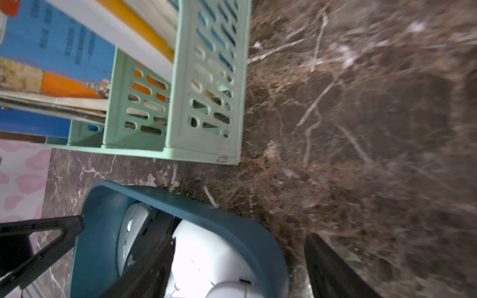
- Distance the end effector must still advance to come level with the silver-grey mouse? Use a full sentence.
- In the pointing direction, the distance still to close between the jaws and the silver-grey mouse is 9.2 centimeters.
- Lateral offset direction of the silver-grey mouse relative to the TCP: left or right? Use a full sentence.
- To center on the silver-grey mouse, the arm must translate left.
